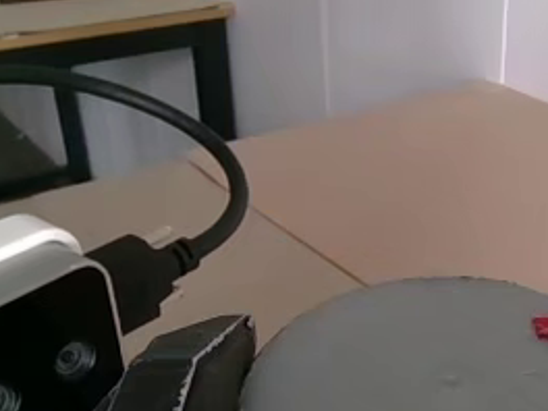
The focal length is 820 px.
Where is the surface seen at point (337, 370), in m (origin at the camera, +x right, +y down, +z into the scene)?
(0.007, 0.018, 0.087)

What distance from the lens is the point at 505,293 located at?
97 mm

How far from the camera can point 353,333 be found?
0.09m

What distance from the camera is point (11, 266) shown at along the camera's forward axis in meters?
0.16

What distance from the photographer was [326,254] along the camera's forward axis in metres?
0.56

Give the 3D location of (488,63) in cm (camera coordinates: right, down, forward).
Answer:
(24.4, -16.1, 92.3)

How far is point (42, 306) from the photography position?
6.22 inches

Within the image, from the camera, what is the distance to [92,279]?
165mm

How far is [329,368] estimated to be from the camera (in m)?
0.09

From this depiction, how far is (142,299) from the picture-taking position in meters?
0.19

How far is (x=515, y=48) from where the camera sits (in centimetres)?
88.4
